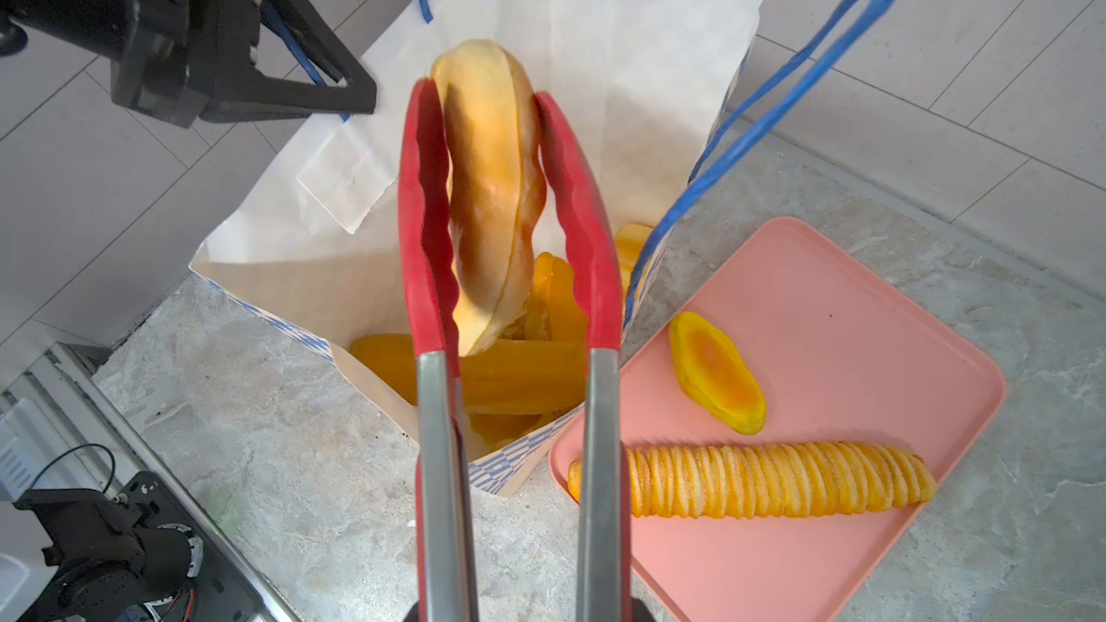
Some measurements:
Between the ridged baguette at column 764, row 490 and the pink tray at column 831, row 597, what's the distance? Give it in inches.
Close to 4.1 inches.
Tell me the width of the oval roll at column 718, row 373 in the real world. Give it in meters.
Best guess: 0.062 meters.
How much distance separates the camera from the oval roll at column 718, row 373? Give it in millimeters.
It's about 403 millimeters away.
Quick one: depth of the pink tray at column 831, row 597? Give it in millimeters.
The pink tray at column 831, row 597 sits about 379 millimeters away.
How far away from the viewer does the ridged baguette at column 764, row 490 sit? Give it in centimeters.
38.0 centimeters or so.
